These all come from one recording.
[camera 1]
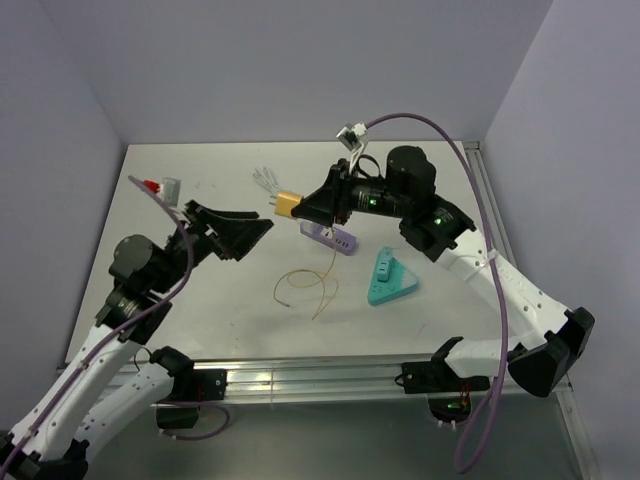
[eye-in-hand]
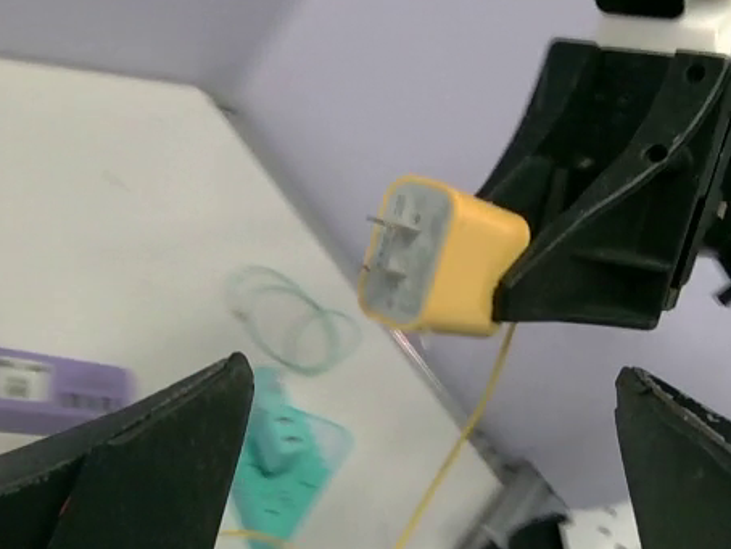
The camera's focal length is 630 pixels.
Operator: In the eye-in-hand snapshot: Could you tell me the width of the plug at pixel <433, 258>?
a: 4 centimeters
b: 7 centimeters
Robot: a
